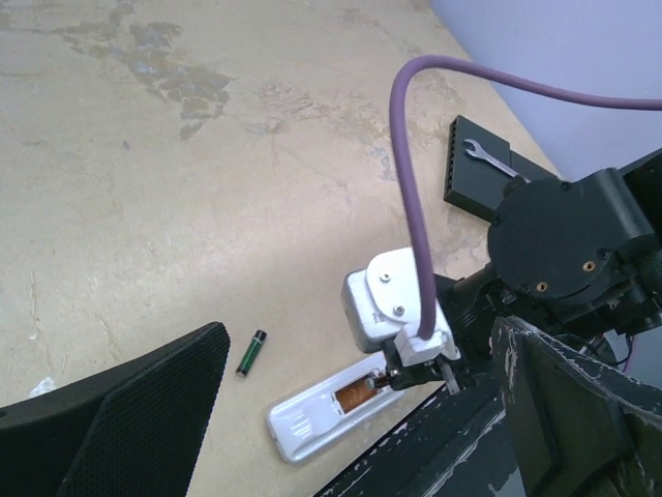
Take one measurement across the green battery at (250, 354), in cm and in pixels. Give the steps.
Actual size ≈ 4.1 cm
Opposite edges: (240, 375), (262, 331)
Size in pixels = √((262 - 240)² + (375 - 331)²) = 49 px
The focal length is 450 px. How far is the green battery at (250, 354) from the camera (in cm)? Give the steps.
Depth = focal length × actual size / size in pixels = 450 × 4.1 / 49 = 37.7 cm
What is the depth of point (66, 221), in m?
0.375
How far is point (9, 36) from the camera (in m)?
0.427
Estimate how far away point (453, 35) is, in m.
0.891
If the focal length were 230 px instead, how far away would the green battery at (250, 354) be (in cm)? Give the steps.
Depth = focal length × actual size / size in pixels = 230 × 4.1 / 49 = 19.2 cm
